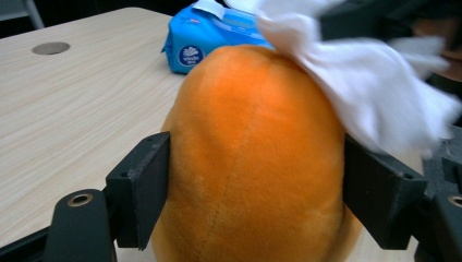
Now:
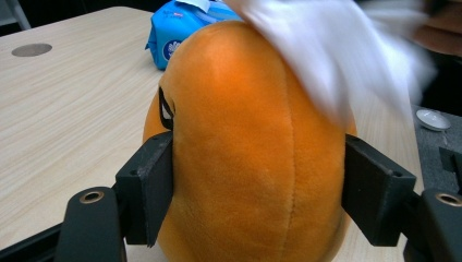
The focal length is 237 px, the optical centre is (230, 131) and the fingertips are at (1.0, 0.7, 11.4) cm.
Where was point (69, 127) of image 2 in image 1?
[88, 126]
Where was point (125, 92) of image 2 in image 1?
[142, 93]
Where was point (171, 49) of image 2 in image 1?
[186, 54]
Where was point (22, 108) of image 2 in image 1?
[44, 105]
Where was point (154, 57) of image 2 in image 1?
[169, 60]
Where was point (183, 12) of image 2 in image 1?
[199, 19]
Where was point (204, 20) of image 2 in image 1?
[220, 27]
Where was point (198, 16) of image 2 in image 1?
[214, 23]
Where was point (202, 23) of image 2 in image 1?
[217, 30]
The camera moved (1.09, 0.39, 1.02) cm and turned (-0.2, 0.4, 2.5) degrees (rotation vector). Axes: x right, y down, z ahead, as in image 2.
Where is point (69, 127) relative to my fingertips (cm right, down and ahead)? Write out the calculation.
In image 1: (88, 126)
Lens distortion: small
Corrected for the turn = (88, 126) rotated by (0.2, -0.4, -2.5) degrees = (86, 131)
Shift in x = 86 - 69 = 17 px
Pixels from centre = 86 - 230 = -144 px
Depth = (focal length · move right - pixels from centre · move ahead) / shift = (237 · 1.09 - (-144) · 1.02) / 17 = (258.33 - (-146.88)) / 17 = 405.21 / 17 = 23.8 cm
Right of the camera ≈ -16.4 cm
Down from the camera ≈ -0.4 cm
Offset = (right, down, depth) - fingertips = (-16.4, -0.4, 23.8) - (1.0, 0.7, 11.4) = (-17.4, -1.1, 12.4) cm
Would closing now pinch that exact spot? no
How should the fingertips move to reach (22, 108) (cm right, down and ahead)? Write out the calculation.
In image 1: (44, 105)
Lens distortion: small
Corrected for the turn = (44, 105) rotated by (0.2, -0.4, -2.5) degrees = (40, 112)
Shift in x = 40 - 22 = 18 px
Pixels from centre = 40 - 230 = -190 px
Depth = (focal length · move right - pixels from centre · move ahead) / shift = (237 · 1.09 - (-190) · 1.02) / 18 = (258.33 - (-193.8)) / 18 = 452.13 / 18 = 25.1 cm
Right of the camera ≈ -22.3 cm
Down from the camera ≈ -2.4 cm
Offset = (right, down, depth) - fingertips = (-22.3, -2.4, 25.1) - (1.0, 0.7, 11.4) = (-23.3, -3.1, 13.7) cm
Would closing now pinch that exact spot? no
